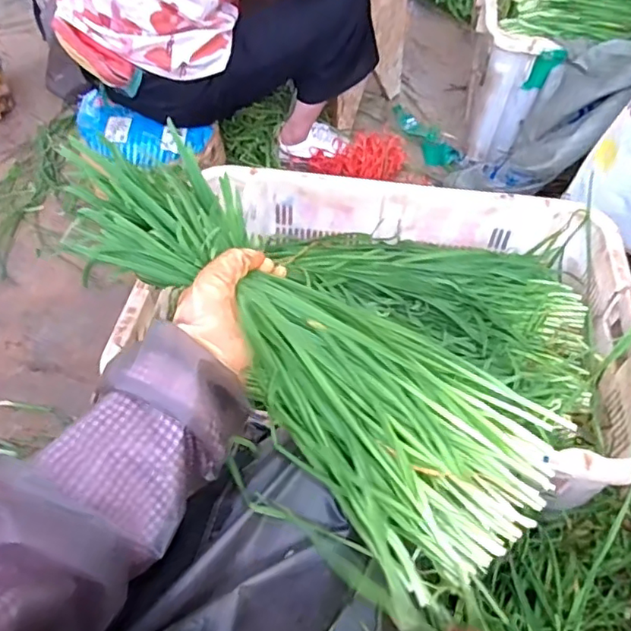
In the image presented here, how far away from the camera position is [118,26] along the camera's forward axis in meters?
1.051

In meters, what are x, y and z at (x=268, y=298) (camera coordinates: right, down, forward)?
(-0.039, -0.014, 0.473)

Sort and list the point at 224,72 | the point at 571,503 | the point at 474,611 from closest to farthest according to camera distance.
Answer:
the point at 474,611 → the point at 571,503 → the point at 224,72

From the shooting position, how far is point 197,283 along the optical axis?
464 mm

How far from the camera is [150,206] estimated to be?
48.8 centimetres

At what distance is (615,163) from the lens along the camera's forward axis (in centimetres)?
107.0

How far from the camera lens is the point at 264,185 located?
0.968m

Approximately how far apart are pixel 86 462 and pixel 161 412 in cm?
6.0

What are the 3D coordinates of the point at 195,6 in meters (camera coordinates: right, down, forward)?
(-0.211, -0.538, 1.023)

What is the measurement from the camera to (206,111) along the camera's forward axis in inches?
46.92

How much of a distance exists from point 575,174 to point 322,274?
0.617 metres

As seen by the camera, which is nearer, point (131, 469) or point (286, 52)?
point (131, 469)

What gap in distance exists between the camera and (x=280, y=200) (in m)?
0.990

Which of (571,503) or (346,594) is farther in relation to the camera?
(571,503)

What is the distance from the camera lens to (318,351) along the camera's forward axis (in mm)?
455

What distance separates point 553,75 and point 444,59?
746 millimetres

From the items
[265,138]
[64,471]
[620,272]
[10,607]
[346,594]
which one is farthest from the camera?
[265,138]

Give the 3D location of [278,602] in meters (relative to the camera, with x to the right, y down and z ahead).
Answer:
(-0.030, 0.226, 0.440)

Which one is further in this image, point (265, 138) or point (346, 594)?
point (265, 138)

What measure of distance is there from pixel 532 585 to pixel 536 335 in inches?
13.75

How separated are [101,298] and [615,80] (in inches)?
43.99

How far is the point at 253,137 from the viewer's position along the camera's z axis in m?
1.455

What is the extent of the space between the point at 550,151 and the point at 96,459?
3.701 ft
